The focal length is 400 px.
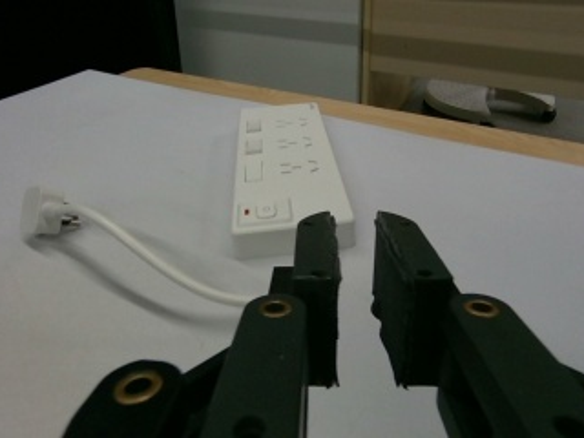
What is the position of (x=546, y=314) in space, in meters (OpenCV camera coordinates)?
(0.151, 0.057, 0.225)

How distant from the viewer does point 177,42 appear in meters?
1.90

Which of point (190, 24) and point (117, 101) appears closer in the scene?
point (117, 101)

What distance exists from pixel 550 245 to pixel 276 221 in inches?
7.69

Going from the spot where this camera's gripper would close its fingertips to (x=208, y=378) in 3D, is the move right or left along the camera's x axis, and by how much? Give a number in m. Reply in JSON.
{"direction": "left", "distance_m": 0.030}

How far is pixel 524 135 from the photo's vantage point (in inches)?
17.32

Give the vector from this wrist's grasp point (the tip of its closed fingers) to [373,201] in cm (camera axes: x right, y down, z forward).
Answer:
(5.2, -2.3, 21.6)

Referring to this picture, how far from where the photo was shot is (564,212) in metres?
0.30

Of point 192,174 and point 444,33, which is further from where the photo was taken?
point 444,33

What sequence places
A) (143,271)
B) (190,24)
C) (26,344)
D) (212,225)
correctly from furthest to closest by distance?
(190,24)
(212,225)
(143,271)
(26,344)

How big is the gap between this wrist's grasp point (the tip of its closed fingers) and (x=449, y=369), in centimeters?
4.7

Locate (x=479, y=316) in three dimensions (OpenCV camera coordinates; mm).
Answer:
(32, 17, 66)

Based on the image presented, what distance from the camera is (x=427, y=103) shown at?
187.6 centimetres

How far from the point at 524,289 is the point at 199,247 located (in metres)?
0.22

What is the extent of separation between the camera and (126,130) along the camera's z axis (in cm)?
47.4

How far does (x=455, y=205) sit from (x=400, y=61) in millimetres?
1289

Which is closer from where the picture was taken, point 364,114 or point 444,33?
point 364,114

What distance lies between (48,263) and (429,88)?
1890 millimetres

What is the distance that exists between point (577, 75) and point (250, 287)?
1361mm

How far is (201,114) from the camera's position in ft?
1.64

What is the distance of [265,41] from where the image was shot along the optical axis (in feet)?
5.50

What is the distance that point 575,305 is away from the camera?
0.746 feet

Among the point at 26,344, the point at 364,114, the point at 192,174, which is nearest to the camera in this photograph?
the point at 26,344

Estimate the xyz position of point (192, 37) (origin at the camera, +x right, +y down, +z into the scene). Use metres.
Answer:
(-0.461, -0.848, 1.877)

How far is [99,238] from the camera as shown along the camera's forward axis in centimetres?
31.5

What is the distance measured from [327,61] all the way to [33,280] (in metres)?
1.48

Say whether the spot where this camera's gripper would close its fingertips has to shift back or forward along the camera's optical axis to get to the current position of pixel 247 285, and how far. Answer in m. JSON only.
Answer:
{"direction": "forward", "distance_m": 0.152}
